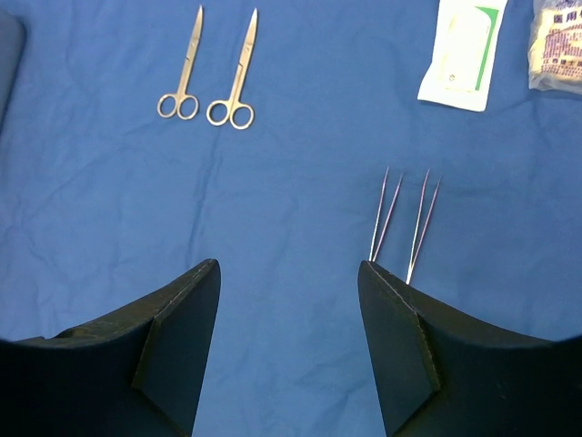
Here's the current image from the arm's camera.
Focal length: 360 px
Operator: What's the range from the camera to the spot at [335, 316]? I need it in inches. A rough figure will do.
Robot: 13
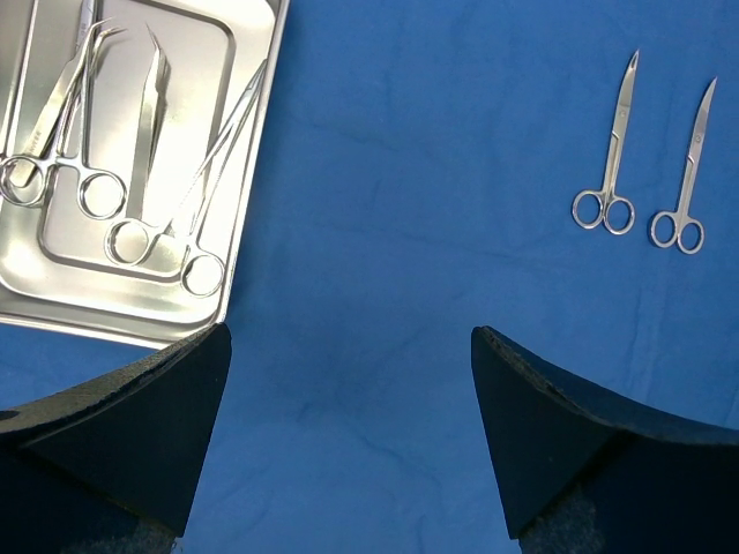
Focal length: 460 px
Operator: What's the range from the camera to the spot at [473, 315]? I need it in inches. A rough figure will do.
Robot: 13
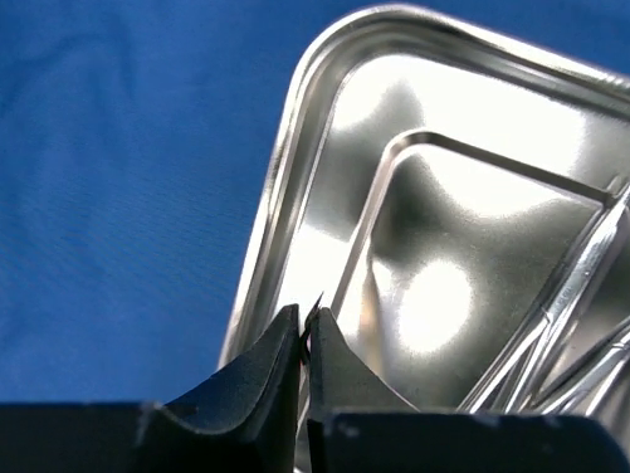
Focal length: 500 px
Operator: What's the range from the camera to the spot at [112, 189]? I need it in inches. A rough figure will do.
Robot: 8
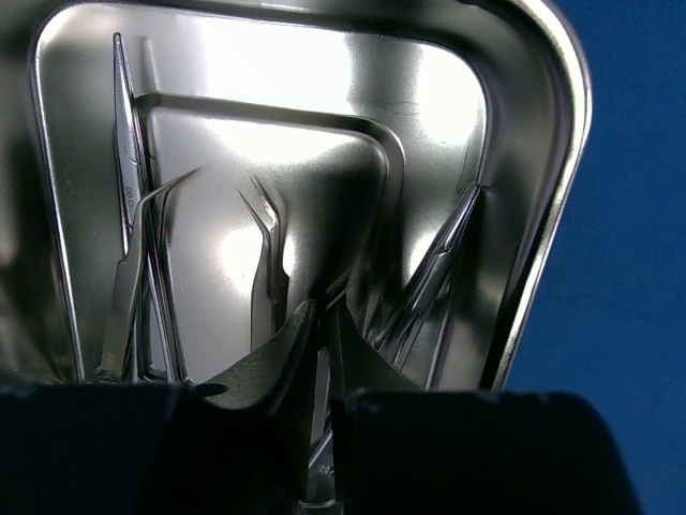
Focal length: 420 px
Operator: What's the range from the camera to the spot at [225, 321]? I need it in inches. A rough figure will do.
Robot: 6
